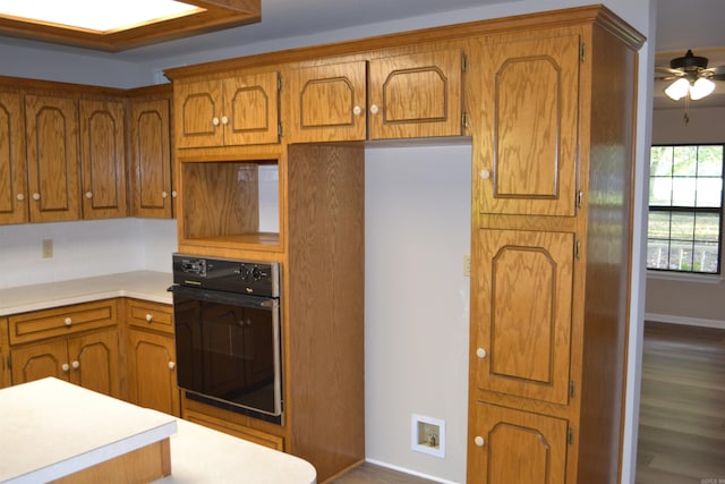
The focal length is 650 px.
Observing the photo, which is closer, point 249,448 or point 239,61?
point 249,448

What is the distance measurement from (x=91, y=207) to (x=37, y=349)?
96 cm

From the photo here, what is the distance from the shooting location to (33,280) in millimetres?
4105

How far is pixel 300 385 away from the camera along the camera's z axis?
3.17 m

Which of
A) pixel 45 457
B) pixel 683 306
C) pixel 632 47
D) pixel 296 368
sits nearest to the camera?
pixel 45 457

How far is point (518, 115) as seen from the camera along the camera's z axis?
7.95ft

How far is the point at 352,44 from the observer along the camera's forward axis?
2797 mm

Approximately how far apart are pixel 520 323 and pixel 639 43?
1.26 metres

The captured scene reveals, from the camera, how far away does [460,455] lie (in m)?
3.34

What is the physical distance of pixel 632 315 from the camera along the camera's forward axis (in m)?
2.86

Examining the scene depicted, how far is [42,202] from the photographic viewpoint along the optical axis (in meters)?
3.81

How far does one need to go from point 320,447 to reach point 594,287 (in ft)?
5.35

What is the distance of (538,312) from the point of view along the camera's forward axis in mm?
2457

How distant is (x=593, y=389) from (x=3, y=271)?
341 centimetres

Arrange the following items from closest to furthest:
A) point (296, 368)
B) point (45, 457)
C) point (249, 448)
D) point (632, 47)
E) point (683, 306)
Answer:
point (45, 457)
point (249, 448)
point (632, 47)
point (296, 368)
point (683, 306)

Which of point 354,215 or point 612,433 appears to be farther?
point 354,215

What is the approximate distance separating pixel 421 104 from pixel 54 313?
2339 mm

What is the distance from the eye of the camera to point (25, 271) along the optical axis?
4.07 m

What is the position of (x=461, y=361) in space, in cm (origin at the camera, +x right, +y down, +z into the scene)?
(50, 60, 329)

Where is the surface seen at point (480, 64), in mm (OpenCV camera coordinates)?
(452, -679, 2498)

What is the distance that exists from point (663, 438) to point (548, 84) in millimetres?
2707

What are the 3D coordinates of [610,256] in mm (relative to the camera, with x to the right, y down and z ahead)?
(980, 58, 2592)

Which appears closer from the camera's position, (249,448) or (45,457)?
(45,457)
